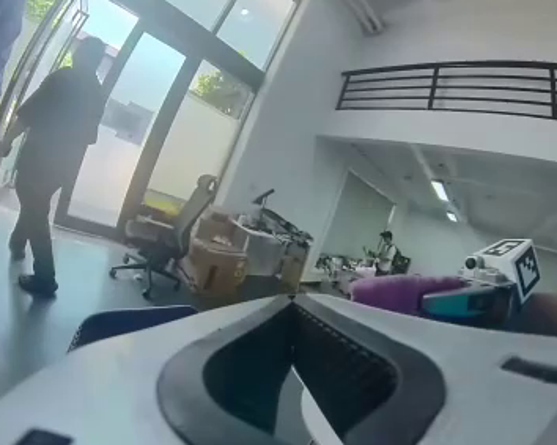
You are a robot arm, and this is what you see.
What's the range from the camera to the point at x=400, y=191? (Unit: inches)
around 228.5 in
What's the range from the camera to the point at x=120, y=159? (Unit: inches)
around 89.4 in
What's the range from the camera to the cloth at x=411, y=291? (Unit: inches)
around 9.4 in
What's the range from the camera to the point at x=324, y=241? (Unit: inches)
around 184.6 in
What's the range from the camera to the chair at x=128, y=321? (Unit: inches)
around 17.8 in
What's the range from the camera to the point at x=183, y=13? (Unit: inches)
around 78.9 in
